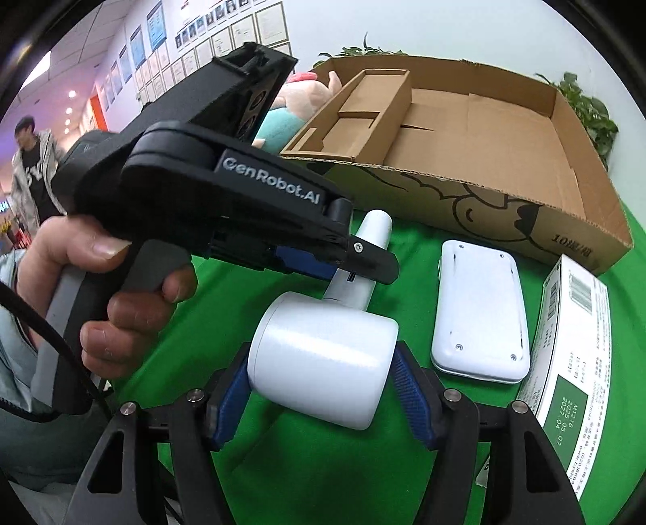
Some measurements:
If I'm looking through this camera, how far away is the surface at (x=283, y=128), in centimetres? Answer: roughly 22.7 cm
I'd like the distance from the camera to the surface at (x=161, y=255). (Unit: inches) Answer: roughly 3.3 in
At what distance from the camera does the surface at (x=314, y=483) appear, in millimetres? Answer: roughly 100 mm
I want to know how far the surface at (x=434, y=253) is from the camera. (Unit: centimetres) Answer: roughly 19.4 cm
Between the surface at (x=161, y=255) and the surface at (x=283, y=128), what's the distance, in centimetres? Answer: roughly 20.9 cm
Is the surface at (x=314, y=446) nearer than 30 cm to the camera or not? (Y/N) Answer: Y
